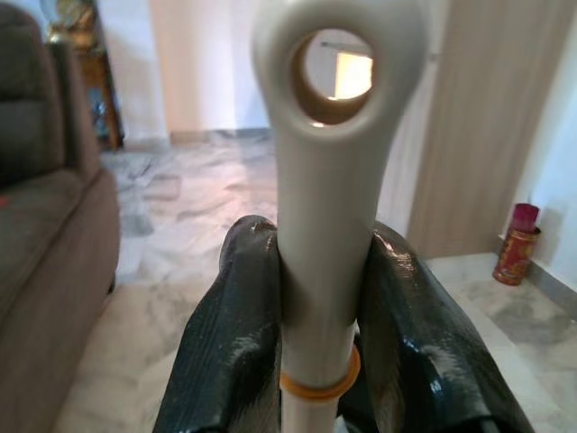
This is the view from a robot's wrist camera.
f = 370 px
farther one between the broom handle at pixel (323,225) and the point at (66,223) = point at (66,223)
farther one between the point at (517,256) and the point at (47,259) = point at (517,256)
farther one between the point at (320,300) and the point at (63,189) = point at (63,189)
